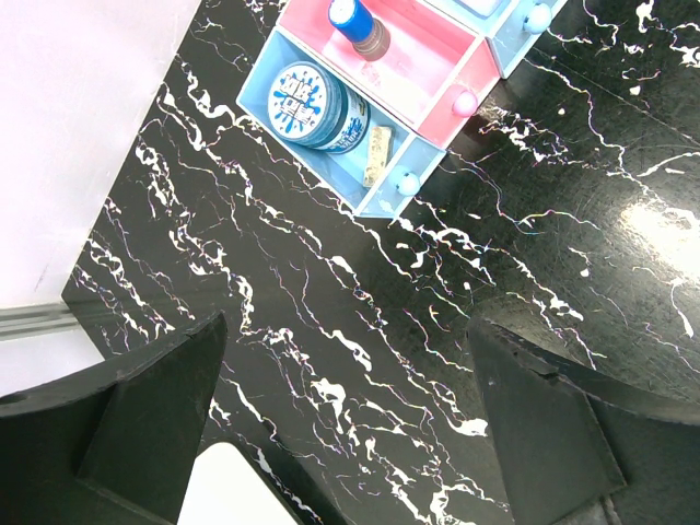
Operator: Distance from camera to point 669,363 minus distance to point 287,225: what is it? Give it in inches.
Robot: -5.7 inches
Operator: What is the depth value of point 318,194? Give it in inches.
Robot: 16.9 inches
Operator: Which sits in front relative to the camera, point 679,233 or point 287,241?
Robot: point 679,233
